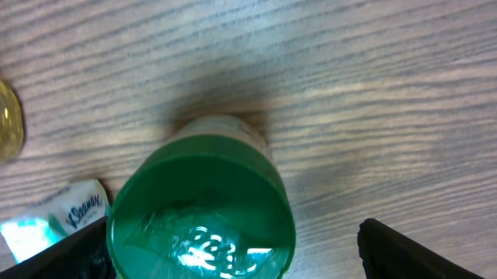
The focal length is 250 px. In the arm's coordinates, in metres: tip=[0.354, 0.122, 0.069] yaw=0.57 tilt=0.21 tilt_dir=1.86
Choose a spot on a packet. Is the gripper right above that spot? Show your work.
Packet: at (59, 215)
Spot straight below the gripper: (245, 230)
Error right in the image ≈ -0.094 m
Error up in the image ≈ -0.013 m (measured in the arm's xy plane; from this camera angle, the point appears above the landing spot)
Image right, in the arm's axes = (cos(yaw), sin(yaw)) = (cos(0.57), sin(0.57)) = (0.842, 0.540)
Image up, in the arm's axes = (-sin(yaw), cos(yaw)) = (-0.540, 0.842)
Move = error right × image right + error up × image up = -0.094 × (0.842, 0.540) + (-0.013) × (-0.540, 0.842) = (-0.072, -0.062) m
Target = tip + move = (0.354, 0.122) + (-0.072, -0.062) = (0.282, 0.060) m
Length of the move = √((-0.072)² + (-0.062)²) = 0.095 m
Lined up (within 0.02 m)? 0.095 ≥ 0.02, so no
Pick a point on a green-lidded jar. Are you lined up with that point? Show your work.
Green-lidded jar: at (200, 225)
Spot straight below the gripper: (245, 230)
Error right in the image ≈ -0.015 m
Error up in the image ≈ 0.012 m
Image right, in the arm's axes = (cos(yaw), sin(yaw)) = (cos(0.57), sin(0.57)) = (0.842, 0.540)
Image up, in the arm's axes = (-sin(yaw), cos(yaw)) = (-0.540, 0.842)
Move = error right × image right + error up × image up = -0.015 × (0.842, 0.540) + 0.012 × (-0.540, 0.842) = (-0.019, 0.002) m
Target = tip + move = (0.354, 0.122) + (-0.019, 0.002) = (0.335, 0.124) m
Length of the move = √((-0.019)² + 0.002²) = 0.019 m
Lined up (within 0.02 m)? 0.019 < 0.02, so yes
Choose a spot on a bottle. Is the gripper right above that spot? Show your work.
Bottle: at (12, 128)
Spot straight below the gripper: (245, 230)
Error right in the image ≈ -0.138 m
Error up in the image ≈ 0.026 m
Image right, in the arm's axes = (cos(yaw), sin(yaw)) = (cos(0.57), sin(0.57)) = (0.842, 0.540)
Image up, in the arm's axes = (-sin(yaw), cos(yaw)) = (-0.540, 0.842)
Move = error right × image right + error up × image up = -0.138 × (0.842, 0.540) + 0.026 × (-0.540, 0.842) = (-0.130, -0.053) m
Target = tip + move = (0.354, 0.122) + (-0.130, -0.053) = (0.224, 0.069) m
Length of the move = √((-0.130)² + (-0.053)²) = 0.140 m
Lined up (within 0.02 m)? 0.140 ≥ 0.02, so no
